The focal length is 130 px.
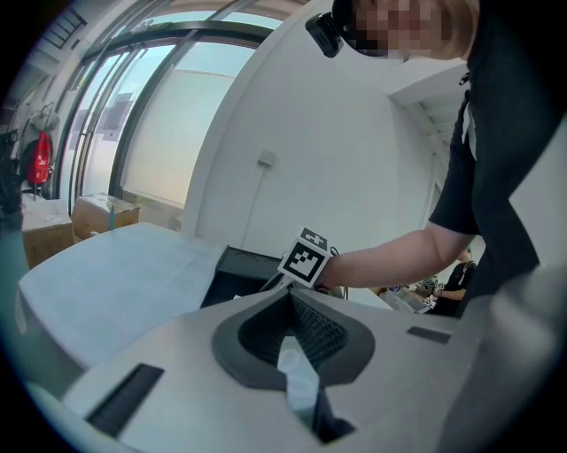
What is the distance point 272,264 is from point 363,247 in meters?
0.956

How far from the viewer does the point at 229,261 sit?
36.7 centimetres

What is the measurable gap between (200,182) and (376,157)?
50.30 inches

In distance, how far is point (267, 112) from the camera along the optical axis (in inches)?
26.30

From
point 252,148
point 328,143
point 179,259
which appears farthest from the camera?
point 328,143

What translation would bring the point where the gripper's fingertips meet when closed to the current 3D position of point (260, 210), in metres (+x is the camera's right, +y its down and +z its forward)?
(-0.161, -0.147, 0.686)

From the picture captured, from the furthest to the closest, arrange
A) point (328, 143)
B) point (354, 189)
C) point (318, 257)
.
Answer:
point (354, 189) → point (328, 143) → point (318, 257)

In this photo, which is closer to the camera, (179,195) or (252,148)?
(252,148)

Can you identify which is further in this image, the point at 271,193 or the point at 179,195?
the point at 179,195

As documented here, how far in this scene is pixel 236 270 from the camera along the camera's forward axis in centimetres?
34.1

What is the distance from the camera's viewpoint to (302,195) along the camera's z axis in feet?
2.739

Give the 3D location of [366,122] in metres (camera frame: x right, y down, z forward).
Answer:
(0.643, -0.823, 0.813)

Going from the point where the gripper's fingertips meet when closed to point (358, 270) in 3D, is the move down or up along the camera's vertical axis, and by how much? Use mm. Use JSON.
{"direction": "down", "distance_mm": 26}

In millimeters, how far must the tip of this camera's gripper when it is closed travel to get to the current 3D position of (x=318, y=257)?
109

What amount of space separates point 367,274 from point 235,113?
969 mm

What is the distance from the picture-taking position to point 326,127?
76.4 cm

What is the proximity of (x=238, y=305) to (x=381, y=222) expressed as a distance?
4.338 ft

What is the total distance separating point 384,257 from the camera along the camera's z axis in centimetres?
19.6

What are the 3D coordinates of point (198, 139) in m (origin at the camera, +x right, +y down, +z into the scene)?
(-0.727, -0.728, 0.895)

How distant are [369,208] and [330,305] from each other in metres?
1.137

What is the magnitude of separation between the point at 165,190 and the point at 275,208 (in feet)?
3.429

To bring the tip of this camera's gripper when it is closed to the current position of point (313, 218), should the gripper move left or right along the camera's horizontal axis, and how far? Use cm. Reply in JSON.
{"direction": "right", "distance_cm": 17.8}

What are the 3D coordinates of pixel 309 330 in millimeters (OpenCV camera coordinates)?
(17, 73, 78)

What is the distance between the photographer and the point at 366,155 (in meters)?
0.874

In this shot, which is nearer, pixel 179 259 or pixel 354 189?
pixel 179 259

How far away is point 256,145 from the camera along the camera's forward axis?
705 mm

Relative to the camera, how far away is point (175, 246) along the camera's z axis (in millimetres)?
441
